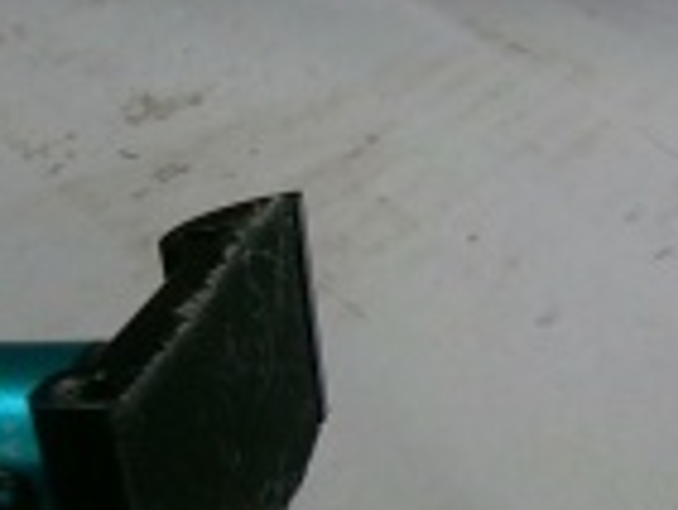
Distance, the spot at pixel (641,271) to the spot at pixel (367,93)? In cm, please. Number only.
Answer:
10.2
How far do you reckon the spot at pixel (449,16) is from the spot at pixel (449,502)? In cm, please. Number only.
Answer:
17.3
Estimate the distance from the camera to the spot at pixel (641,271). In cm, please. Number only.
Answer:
22.5
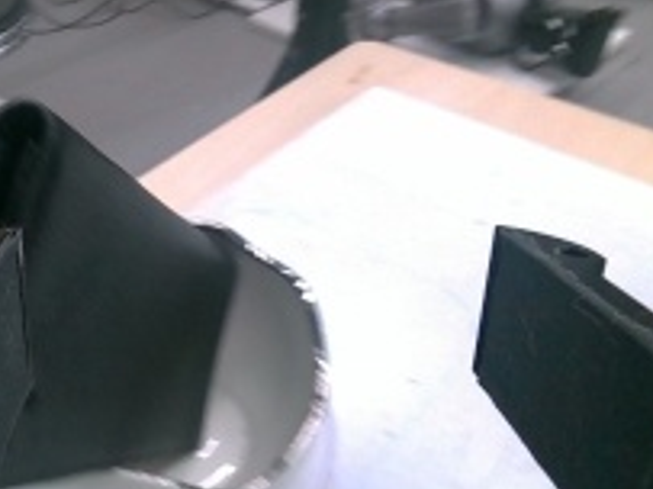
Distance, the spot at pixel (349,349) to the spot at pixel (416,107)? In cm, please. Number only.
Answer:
28.2
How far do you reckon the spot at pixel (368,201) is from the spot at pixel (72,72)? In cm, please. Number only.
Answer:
163.8
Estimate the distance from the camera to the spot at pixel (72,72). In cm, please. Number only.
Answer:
189.7
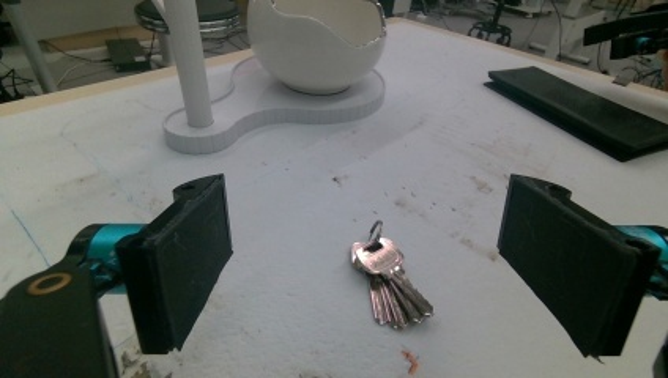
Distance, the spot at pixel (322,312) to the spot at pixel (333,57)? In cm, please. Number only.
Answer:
21.3
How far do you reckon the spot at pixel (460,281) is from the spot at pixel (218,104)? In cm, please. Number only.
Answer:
24.7
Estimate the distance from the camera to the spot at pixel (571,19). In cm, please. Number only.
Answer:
258.0
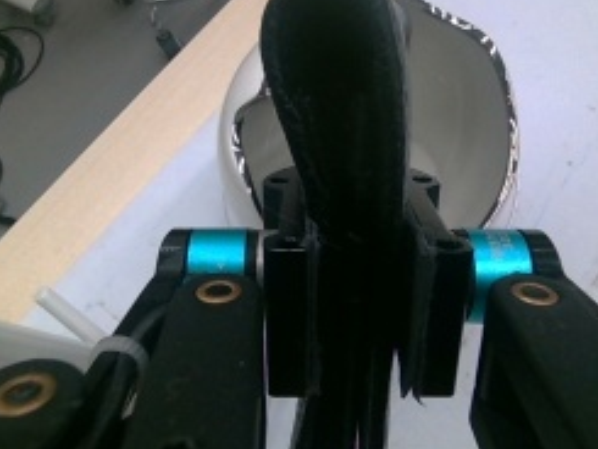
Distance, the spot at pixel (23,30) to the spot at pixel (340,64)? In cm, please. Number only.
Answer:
155.0
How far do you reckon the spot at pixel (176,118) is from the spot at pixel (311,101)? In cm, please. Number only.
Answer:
30.6
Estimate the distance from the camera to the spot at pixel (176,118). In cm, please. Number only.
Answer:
37.1
